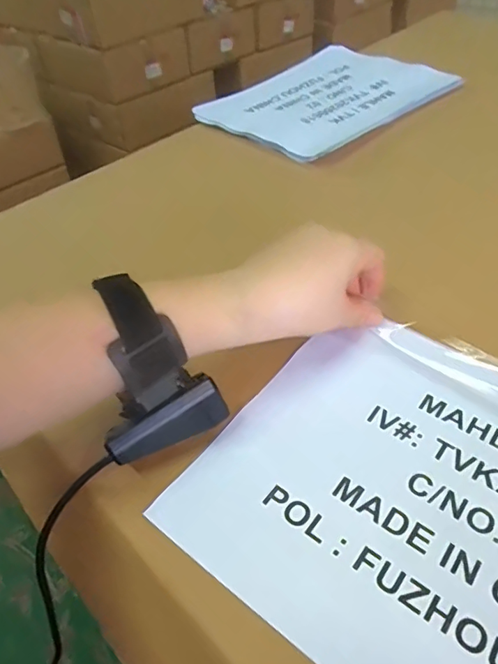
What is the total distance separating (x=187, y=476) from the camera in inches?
11.40

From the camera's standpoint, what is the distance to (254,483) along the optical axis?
28.5 cm

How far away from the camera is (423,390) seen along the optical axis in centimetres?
32.5

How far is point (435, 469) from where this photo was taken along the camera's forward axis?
0.938 ft

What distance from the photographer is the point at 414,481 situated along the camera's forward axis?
281 mm

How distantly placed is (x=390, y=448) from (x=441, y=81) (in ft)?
1.865

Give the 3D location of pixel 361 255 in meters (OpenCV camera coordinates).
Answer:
(0.072, -0.049, 0.318)

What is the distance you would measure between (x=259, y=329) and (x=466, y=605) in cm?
17.0

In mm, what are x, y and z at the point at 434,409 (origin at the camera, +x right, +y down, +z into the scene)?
(117, 48, 314)

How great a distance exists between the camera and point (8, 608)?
45.69 inches

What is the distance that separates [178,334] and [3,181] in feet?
5.156

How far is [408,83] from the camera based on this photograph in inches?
26.24

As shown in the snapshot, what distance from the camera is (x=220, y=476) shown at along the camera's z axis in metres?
0.290

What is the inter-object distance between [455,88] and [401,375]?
50.9 cm

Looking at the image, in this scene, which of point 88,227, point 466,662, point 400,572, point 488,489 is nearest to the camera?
point 466,662

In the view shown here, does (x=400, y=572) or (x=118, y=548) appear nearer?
(x=400, y=572)

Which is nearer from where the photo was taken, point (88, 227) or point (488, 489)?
point (488, 489)

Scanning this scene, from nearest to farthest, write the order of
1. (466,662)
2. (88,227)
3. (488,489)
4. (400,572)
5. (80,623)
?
(466,662), (400,572), (488,489), (88,227), (80,623)

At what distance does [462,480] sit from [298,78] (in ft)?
2.017

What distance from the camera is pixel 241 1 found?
185.6cm

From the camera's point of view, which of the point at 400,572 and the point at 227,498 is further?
the point at 227,498

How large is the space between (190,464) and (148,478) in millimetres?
26

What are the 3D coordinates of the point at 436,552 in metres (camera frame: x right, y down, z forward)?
(0.095, 0.112, 0.254)
